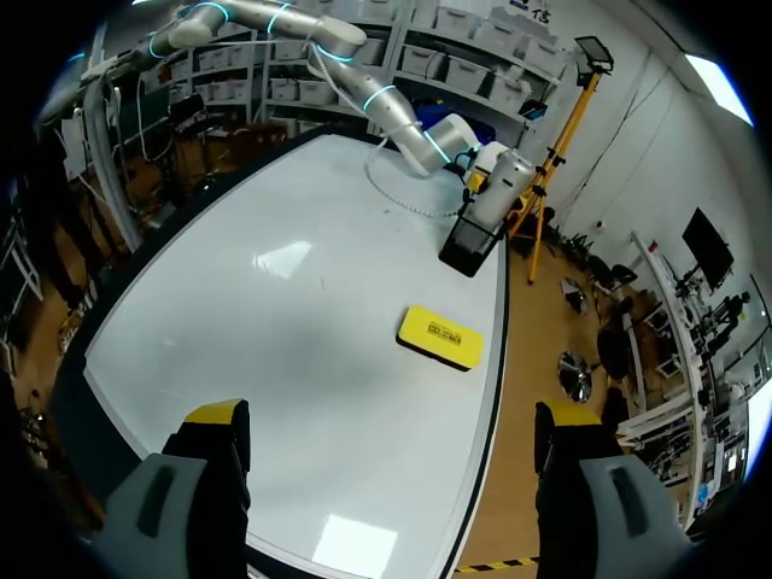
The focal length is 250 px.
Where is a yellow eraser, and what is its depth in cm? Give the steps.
Location: (430, 334)
Edges: (403, 322), (481, 356)
Size in the image = √((481 − 403)² + (356 − 322)²) = 85 px
True size ≈ 11.1 cm
Depth = focal length × true size / size in the image = 250 × 11.1 / 85 = 32.6 cm
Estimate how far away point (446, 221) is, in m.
0.509
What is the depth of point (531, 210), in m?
1.819
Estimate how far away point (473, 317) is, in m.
0.375
